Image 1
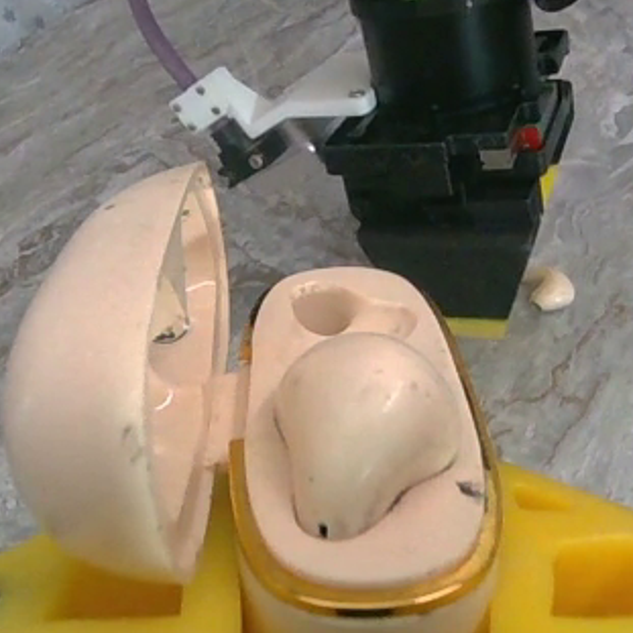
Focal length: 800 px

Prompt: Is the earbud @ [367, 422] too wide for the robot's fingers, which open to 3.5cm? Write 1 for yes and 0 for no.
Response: 0

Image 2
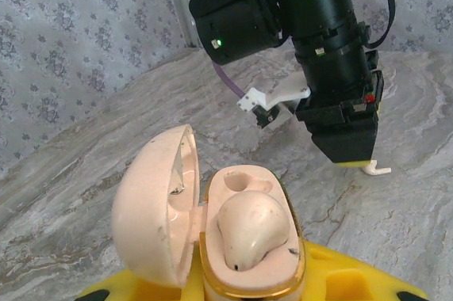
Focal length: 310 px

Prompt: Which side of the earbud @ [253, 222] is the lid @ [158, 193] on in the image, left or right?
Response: left

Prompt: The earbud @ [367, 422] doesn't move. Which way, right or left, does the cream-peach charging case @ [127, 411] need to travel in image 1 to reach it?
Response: right

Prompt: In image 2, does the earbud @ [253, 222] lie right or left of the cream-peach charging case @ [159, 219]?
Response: right

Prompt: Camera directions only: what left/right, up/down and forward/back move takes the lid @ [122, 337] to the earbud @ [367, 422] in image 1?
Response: right 1.9cm, down 0.7cm and forward 0.1cm

